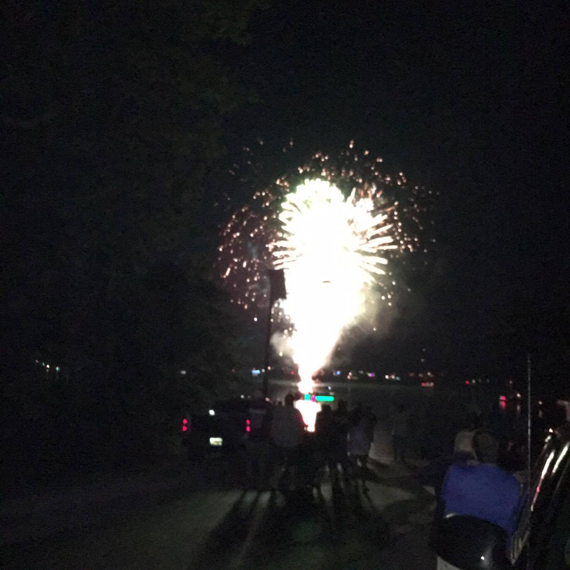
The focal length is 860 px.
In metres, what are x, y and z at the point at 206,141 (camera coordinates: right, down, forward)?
(-1.52, -2.78, 16.66)

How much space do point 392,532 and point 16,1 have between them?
9.92m

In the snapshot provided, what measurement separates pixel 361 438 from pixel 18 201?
9.13 metres

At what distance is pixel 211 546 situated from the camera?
10703 millimetres

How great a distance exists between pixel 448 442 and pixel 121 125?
27.3ft

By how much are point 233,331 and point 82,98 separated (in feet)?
39.4

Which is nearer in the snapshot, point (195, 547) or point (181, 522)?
point (195, 547)

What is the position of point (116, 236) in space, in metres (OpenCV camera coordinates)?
(-3.15, -0.90, 16.16)

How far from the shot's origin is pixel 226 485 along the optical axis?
17359 millimetres

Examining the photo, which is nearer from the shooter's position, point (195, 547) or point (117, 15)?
point (195, 547)

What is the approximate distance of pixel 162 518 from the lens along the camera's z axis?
42.3ft

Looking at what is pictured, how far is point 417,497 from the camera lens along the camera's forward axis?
52.0 ft

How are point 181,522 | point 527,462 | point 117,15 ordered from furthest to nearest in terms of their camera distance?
1. point 117,15
2. point 181,522
3. point 527,462

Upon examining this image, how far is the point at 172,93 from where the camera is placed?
52.0 ft

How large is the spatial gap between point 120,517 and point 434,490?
22.4ft

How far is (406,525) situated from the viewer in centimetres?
1277

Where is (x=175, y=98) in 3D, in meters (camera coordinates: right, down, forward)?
(-2.03, -3.45, 15.93)

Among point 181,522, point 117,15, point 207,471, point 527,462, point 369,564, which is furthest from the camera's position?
point 207,471

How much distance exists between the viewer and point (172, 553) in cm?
1022

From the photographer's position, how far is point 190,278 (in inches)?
934

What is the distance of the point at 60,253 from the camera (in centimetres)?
1534

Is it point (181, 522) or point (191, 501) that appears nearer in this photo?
point (181, 522)

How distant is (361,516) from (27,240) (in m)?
7.28
